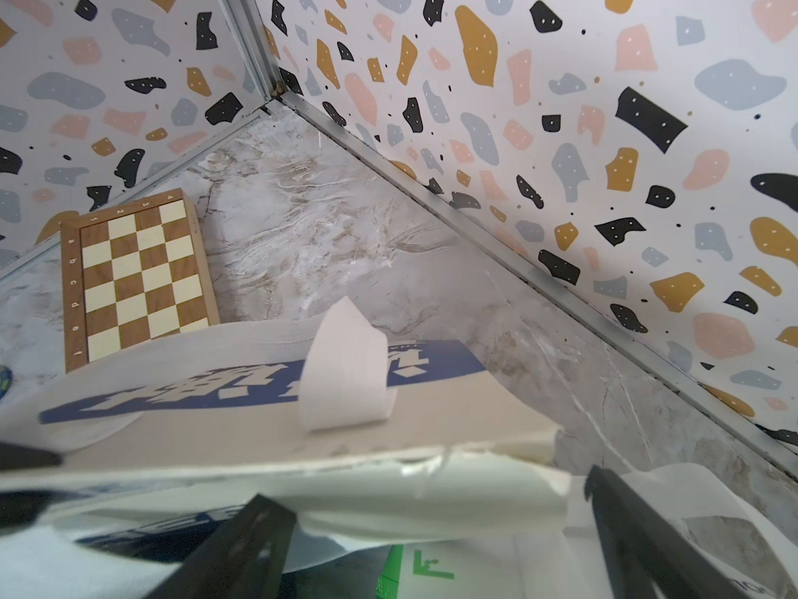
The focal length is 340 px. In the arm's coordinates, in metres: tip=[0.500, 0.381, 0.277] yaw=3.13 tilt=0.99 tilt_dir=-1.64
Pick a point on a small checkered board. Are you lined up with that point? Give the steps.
Small checkered board: pixel (135, 277)
Going straight down, the gripper lands at: (427, 499)
Error right in the image ~ -0.307 m
Error up in the image ~ 0.182 m
Image right, in the arm's axes = (cos(yaw), sin(yaw)) = (cos(3.13), sin(3.13)) = (-1.000, 0.012)
Image up, in the arm's axes = (-sin(yaw), cos(yaw)) = (-0.012, -1.000)
Move = error right * image right + error up * image up = -0.307 * (-1.000, 0.012) + 0.182 * (-0.012, -1.000) = (0.305, -0.186) m
New position = tip + move = (0.500, 0.381) + (0.305, -0.186) = (0.805, 0.195) m
Distance to move = sqrt(0.305**2 + (-0.186)**2) = 0.357 m
Lined up (within 0.02 m)? 0.357 >= 0.02, so no
